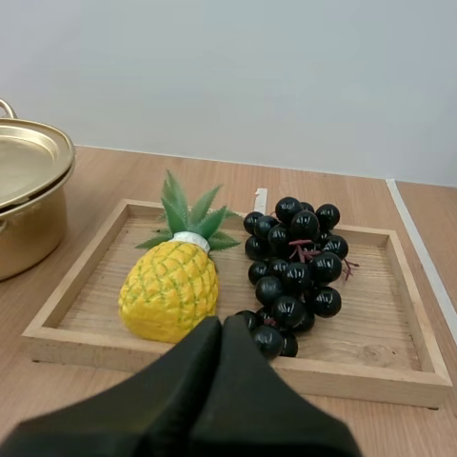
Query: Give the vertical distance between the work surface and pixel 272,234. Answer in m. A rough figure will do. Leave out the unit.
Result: 0.05
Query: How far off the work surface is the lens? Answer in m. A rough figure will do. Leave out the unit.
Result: 0.22
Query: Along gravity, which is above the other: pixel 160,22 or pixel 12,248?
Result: pixel 160,22
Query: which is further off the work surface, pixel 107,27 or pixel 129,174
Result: pixel 107,27
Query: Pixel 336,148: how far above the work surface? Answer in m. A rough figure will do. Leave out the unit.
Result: 0.03
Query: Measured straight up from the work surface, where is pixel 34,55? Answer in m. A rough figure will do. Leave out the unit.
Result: 0.11
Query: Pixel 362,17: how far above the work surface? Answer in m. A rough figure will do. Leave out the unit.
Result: 0.18
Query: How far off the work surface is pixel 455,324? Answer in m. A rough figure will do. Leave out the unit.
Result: 0.00
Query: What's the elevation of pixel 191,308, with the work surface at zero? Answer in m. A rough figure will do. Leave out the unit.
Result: 0.05
